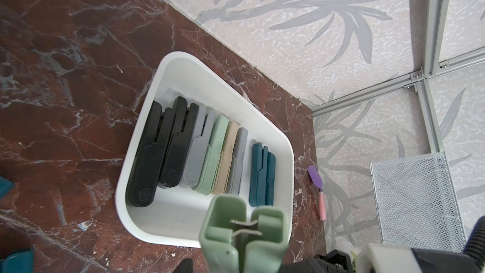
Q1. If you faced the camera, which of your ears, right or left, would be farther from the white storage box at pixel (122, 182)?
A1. left

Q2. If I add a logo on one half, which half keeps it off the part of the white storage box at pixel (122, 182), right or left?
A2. right

